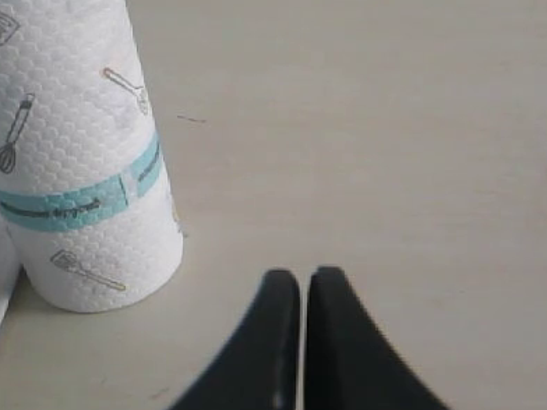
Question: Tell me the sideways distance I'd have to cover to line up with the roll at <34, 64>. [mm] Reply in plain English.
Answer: The lateral move that lines the hand up with the roll at <34, 64> is 102 mm left.

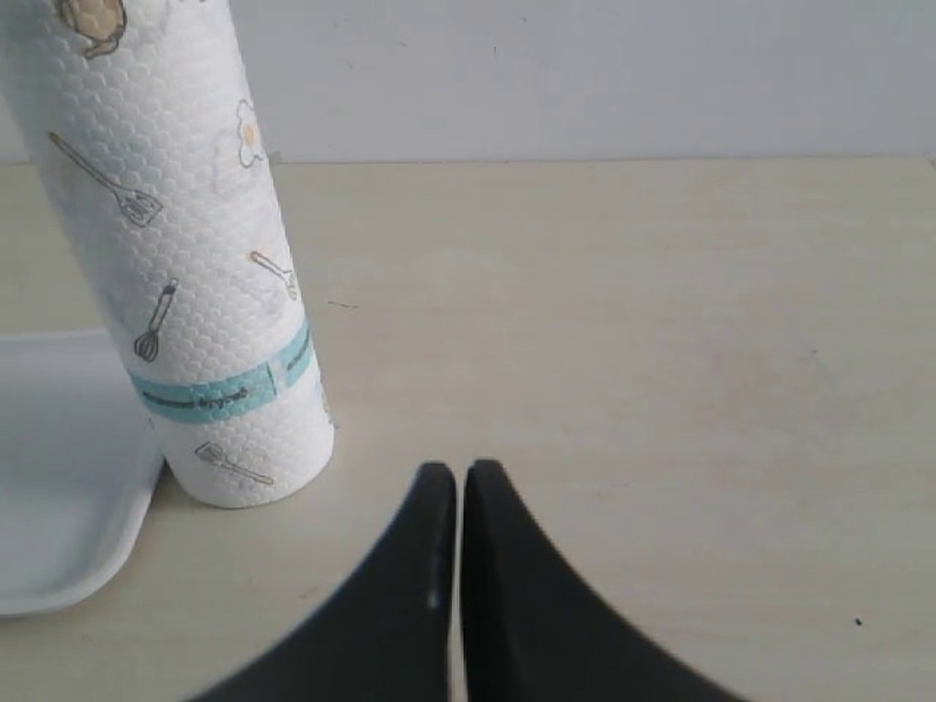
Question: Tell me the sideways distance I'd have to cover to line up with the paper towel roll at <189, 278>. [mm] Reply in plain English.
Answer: The lateral move that lines the hand up with the paper towel roll at <189, 278> is 101 mm left.

